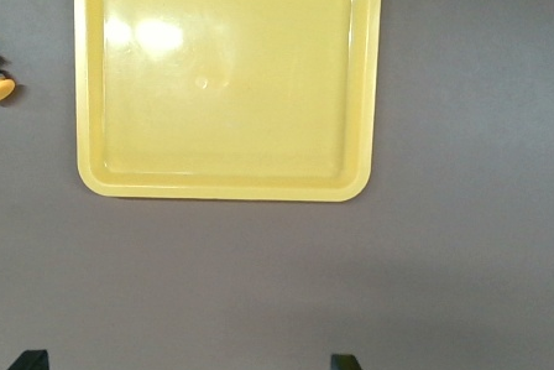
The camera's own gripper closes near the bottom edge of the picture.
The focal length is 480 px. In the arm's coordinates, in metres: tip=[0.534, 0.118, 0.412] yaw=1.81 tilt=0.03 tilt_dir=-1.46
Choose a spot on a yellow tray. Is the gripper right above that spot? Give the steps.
Yellow tray: pixel (225, 77)
Where the gripper would land: (224, 201)
Offset right in the picture ≈ 0.004 m
Offset up in the picture ≈ 0.146 m
Picture right, in the arm's axes = (cos(yaw), sin(yaw)) = (cos(1.81), sin(1.81)) = (-0.237, 0.972)
Picture up, in the arm's axes = (-sin(yaw), cos(yaw)) = (-0.972, -0.237)
Move = offset right × picture right + offset up × picture up = 0.004 × (-0.237, 0.972) + 0.146 × (-0.972, -0.237) = (-0.143, -0.031) m
Target = tip + move = (0.534, 0.118) + (-0.143, -0.031) = (0.391, 0.087) m
Distance to move = √((-0.143)² + (-0.031)²) = 0.146 m
Lined up (within 0.02 m)? 0.146 ≥ 0.02, so no
